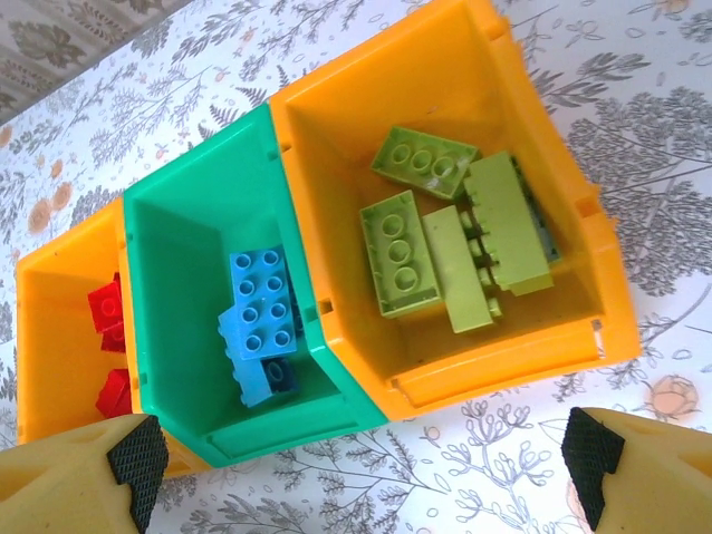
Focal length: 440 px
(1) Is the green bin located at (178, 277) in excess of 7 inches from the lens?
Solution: Yep.
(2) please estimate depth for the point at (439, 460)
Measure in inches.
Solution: The depth is 9.4 inches.
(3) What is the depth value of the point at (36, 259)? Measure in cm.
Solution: It's about 31.7 centimetres away.
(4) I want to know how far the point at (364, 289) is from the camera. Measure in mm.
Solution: Looks like 225 millimetres.
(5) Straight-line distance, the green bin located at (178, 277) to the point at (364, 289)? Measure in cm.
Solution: Straight line: 13.5 centimetres.
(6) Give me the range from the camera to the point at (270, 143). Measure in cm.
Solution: I'd estimate 23.2 centimetres.
